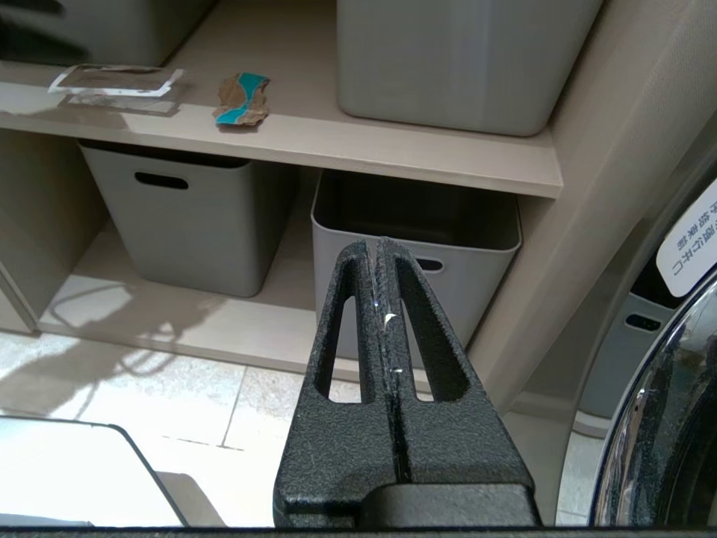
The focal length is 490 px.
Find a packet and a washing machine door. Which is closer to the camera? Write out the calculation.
Packet: at (242, 101), depth: about 55.5 cm
Washing machine door: at (712, 373), depth: about 25.7 cm
Comparison: 25.7 < 55.5
Closer: washing machine door
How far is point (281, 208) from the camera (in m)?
0.901
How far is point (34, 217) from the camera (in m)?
0.773
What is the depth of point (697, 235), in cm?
26.3
